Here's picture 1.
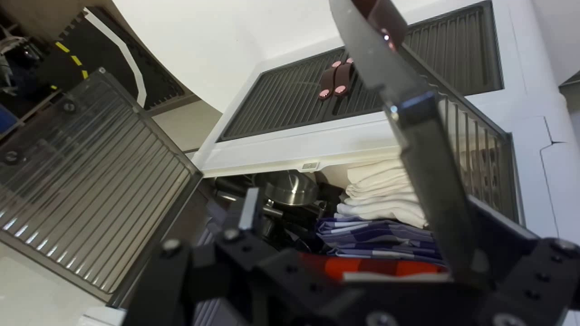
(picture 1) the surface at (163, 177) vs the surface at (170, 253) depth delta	35cm
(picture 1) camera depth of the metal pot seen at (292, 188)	49cm
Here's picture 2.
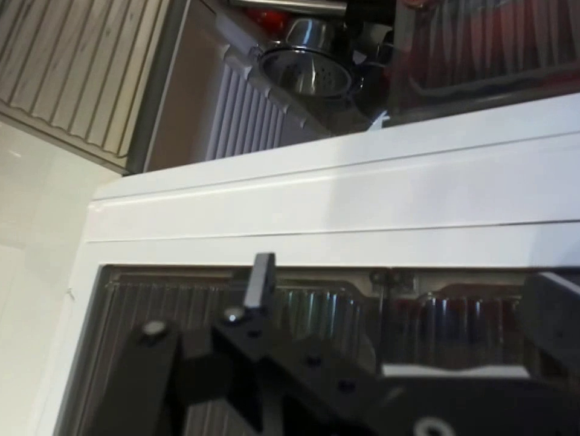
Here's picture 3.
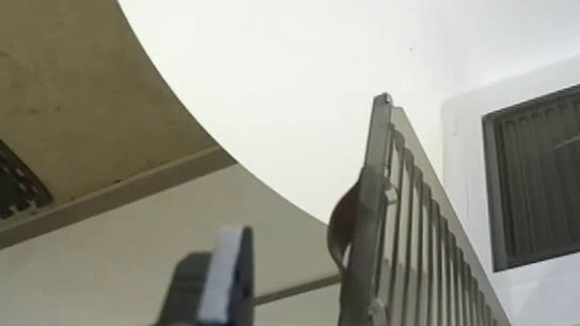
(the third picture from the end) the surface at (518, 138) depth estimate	27cm
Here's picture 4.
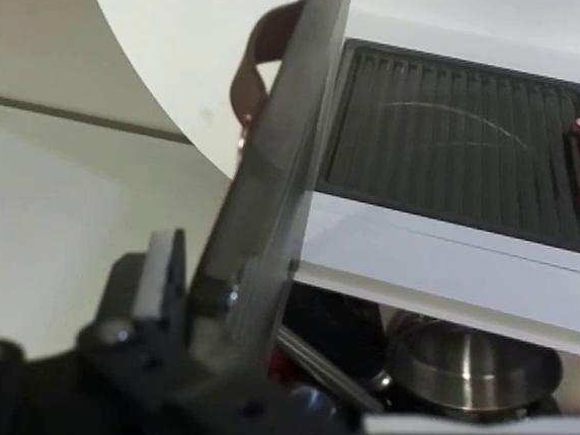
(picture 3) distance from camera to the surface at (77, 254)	180cm
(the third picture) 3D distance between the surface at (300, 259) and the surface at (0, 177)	103cm
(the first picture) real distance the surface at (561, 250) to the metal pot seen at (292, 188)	39cm
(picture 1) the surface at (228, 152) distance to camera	49cm
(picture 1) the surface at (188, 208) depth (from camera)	48cm
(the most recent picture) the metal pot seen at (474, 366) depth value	47cm
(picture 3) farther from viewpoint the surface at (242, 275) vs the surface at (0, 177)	the surface at (0, 177)
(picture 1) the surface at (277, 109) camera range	52cm
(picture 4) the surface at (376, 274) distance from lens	41cm
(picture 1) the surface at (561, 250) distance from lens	11cm
